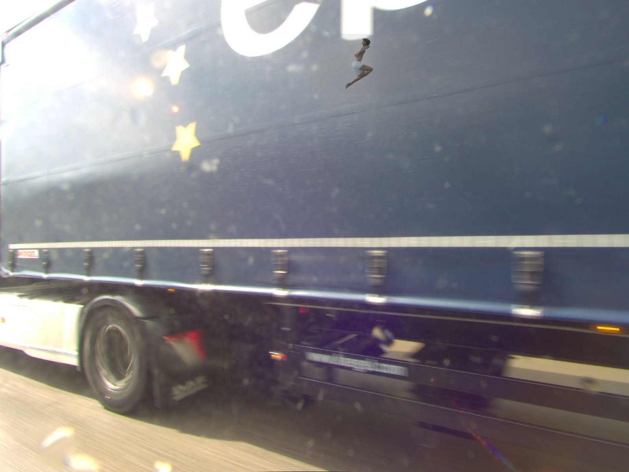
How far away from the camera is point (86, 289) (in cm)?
481

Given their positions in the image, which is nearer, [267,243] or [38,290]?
[267,243]

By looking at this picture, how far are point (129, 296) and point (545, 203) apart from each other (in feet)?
13.0

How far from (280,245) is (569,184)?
1508 mm

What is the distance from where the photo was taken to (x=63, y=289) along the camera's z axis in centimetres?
482

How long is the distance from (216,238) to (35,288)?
371 centimetres

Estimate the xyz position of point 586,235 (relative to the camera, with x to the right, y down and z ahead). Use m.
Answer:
(1.13, 0.00, 1.63)

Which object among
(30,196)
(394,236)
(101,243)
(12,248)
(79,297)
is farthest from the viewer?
(12,248)

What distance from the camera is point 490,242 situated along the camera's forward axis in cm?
181

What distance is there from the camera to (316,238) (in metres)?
2.28

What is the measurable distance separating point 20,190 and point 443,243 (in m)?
5.43

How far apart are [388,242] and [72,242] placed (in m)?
3.27

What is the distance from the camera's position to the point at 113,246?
3.41 meters

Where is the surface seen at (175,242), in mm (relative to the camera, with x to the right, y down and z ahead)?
(-1087, 53, 2983)

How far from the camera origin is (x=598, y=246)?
1621 mm

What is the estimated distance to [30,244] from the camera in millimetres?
4208

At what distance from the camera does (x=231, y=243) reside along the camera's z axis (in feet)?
8.50

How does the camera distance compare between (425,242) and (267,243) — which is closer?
(425,242)

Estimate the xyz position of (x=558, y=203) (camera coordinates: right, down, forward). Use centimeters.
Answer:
(109, -14, 176)

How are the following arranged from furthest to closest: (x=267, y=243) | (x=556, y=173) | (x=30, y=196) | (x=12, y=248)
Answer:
(x=12, y=248) > (x=30, y=196) > (x=267, y=243) > (x=556, y=173)

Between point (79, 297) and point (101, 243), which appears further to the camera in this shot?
point (79, 297)

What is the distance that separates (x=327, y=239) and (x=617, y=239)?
50.8 inches

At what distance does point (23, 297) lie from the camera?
4335 millimetres
